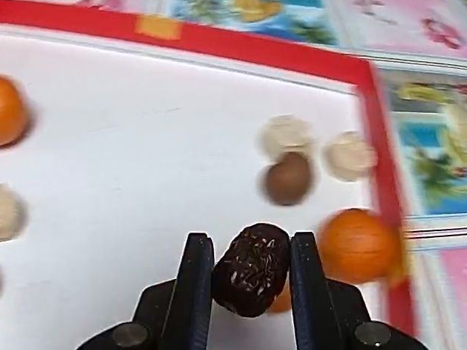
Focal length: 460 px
in the photo, does the dark date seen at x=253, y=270 have to go down or up to get to the smooth brown ball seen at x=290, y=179? Answer: Up
If the smooth brown ball were pushed to the dark date, would it move closer to the viewer or farther from the viewer? Answer: Closer
Toward which side of the frame must the red-rimmed white tray seen at x=141, y=149 be moved to get to the smooth brown ball? Say left or right. Answer: Right
Moving the dark date horizontally to reach the red-rimmed white tray seen at x=141, y=149: right or left? Answer: Left
What is the depth of the red-rimmed white tray seen at x=141, y=149 relative to the dark date, as seen from the camera: farther or closer? Answer: Farther
Is the smooth brown ball too wide to fit between gripper fingers opened all the way to 1.3 centimeters? Answer: Yes
For reaching the red-rimmed white tray seen at x=141, y=149, does the dark date go up or down in the picture? Answer: Up
